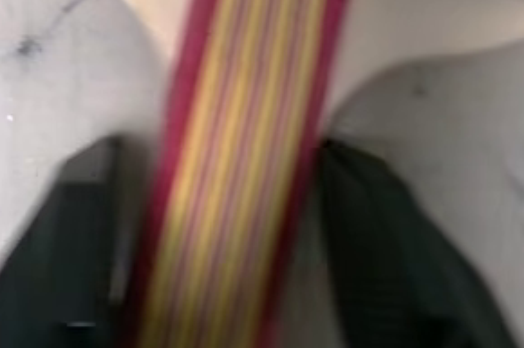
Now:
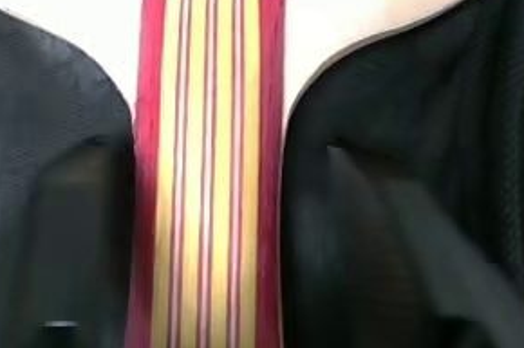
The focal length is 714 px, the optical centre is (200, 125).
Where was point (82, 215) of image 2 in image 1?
on the gripper
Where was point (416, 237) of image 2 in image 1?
on the gripper
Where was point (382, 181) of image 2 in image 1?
on the gripper
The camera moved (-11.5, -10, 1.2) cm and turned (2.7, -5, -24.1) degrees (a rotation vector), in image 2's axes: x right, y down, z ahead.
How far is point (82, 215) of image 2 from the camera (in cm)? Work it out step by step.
Match in image 1: it moves with the camera, so can't triangulate
Depth ~ 9.9 cm
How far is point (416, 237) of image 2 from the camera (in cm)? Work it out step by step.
Match in image 1: it moves with the camera, so can't triangulate
Depth ~ 9.6 cm
